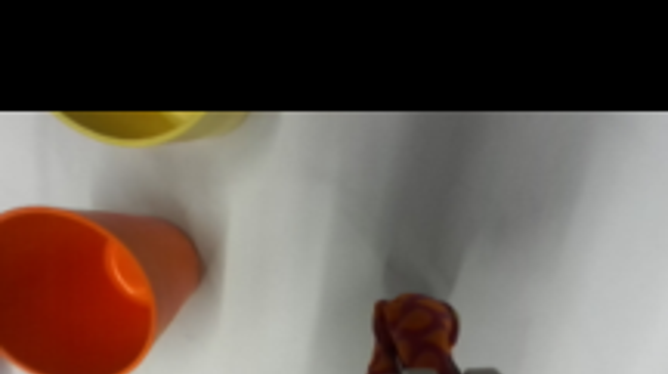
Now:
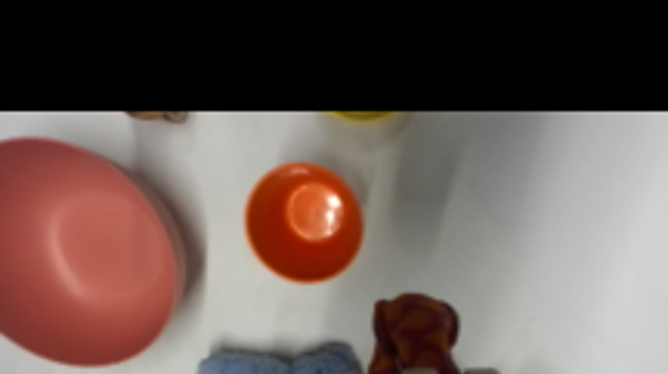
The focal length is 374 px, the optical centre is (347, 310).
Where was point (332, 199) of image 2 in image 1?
hidden
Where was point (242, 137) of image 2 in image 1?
[35, 163]
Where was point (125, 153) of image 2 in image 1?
out of view
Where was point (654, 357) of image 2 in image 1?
out of view
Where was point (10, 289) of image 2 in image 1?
out of view
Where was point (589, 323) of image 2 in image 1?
out of view
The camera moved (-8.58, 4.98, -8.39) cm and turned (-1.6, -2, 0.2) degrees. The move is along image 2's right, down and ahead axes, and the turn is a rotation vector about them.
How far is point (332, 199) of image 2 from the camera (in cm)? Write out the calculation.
In image 1: hidden, so can't triangulate
Estimated depth ≈ 30.8 cm
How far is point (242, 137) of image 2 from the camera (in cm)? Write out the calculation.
In image 1: (35, 163)
Lens distortion: small
Without the rotation = (35, 163) rotated by (1.6, 2, -0.2) degrees = (53, 156)
Disparity in x = 53 - 242 = -189 px
Pixels from centre = 53 - 347 = -294 px
Depth = (focal length × move right - pixels from centre × move ahead) / disparity = (374 × (-8.58) - (-294) × (-8.39)) / (-189) = (-3208.92 - 2466.66) / (-189) = -5675.58 / (-189) = 30.0 cm
